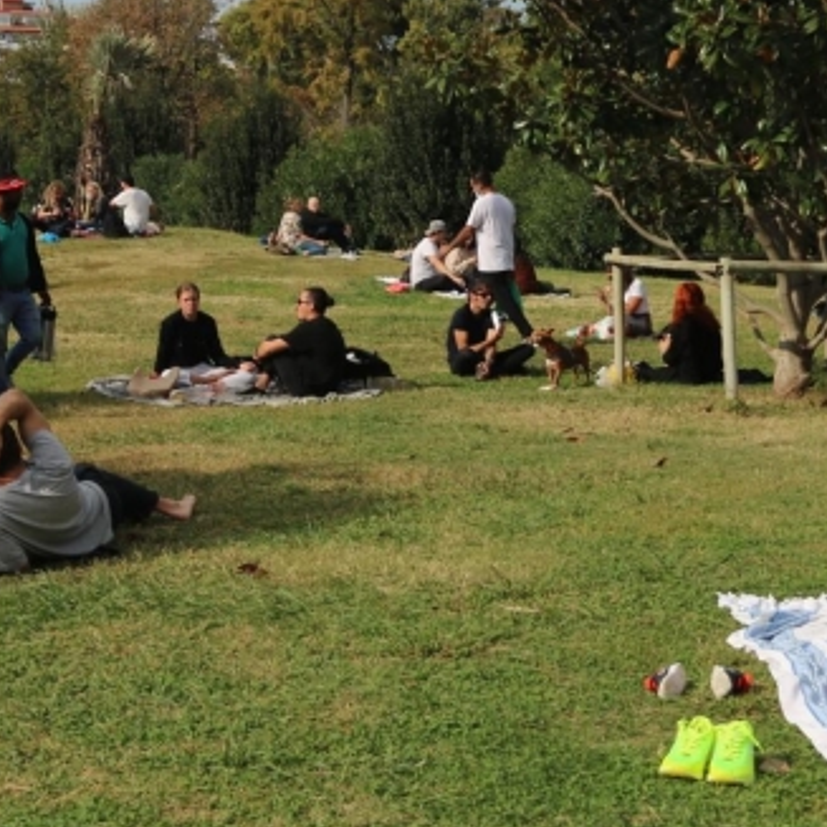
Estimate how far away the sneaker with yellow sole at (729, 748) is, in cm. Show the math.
Edge pixels: (732, 720), (732, 784)
Actual size ≈ 20.7 cm
Apparent size = 784 − 720 = 64 px
Focal length ≈ 1800 px
Distance from the camera = focal length × actual size / apparent size = 1800 × 20.7 / 64 = 582.2 cm
